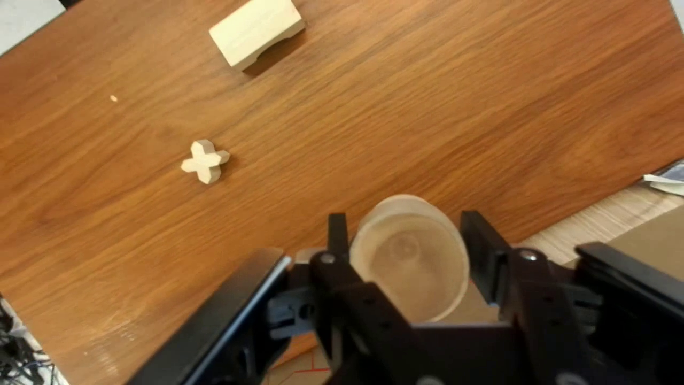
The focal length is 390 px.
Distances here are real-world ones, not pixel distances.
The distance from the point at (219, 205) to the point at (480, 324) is 27 centimeters.
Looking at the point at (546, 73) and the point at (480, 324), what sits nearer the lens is the point at (480, 324).
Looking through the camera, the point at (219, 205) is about 33 centimeters away.
